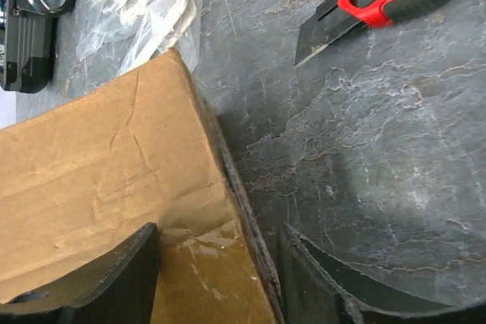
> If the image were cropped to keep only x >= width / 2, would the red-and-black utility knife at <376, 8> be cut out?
No.
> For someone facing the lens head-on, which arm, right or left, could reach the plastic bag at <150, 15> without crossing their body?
Right.
